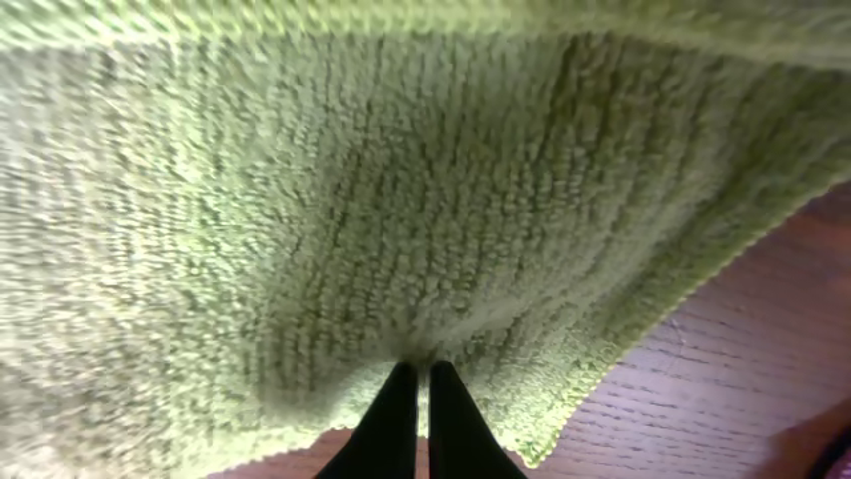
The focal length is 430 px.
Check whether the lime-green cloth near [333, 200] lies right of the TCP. No.
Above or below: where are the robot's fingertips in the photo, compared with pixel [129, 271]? Below.
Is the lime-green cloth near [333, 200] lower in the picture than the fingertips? No.
